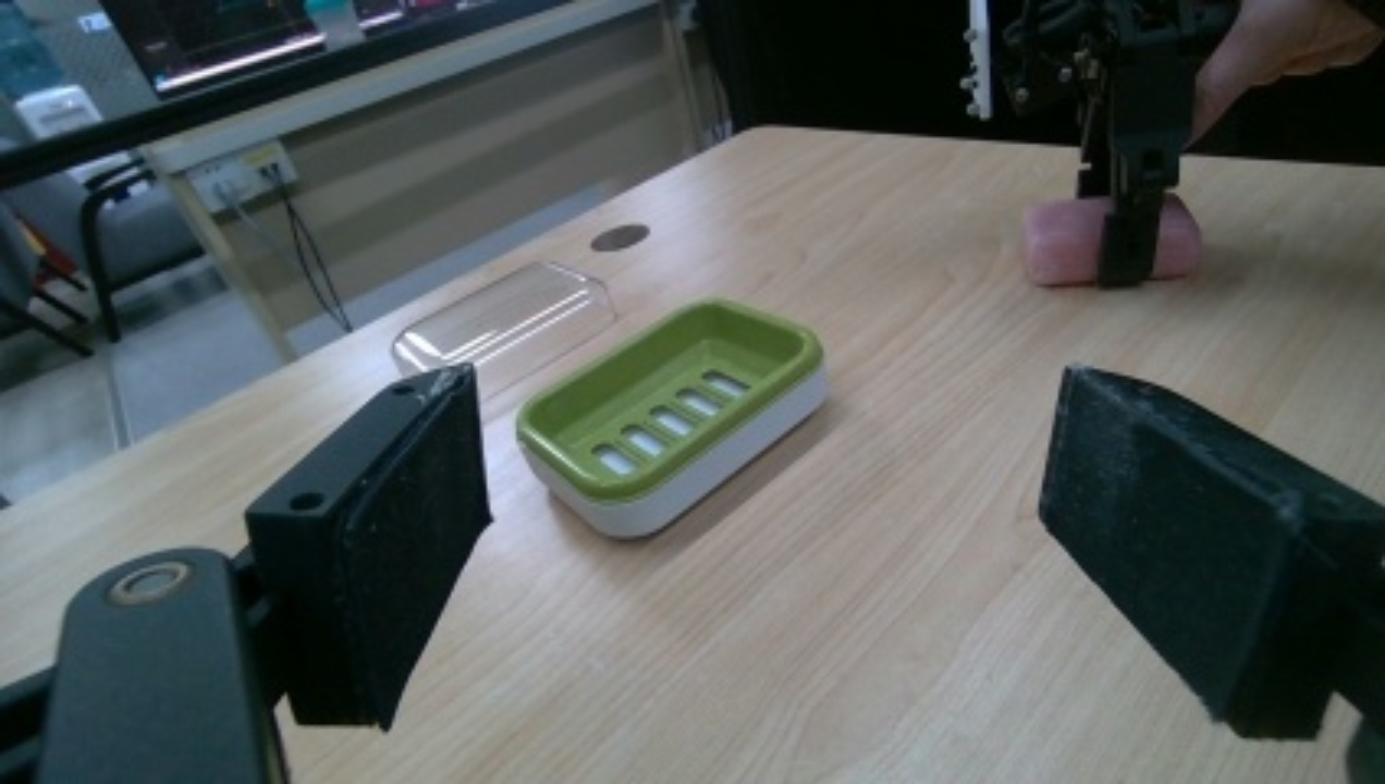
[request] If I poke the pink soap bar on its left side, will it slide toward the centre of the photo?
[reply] no
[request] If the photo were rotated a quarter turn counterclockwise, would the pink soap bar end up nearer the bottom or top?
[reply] top
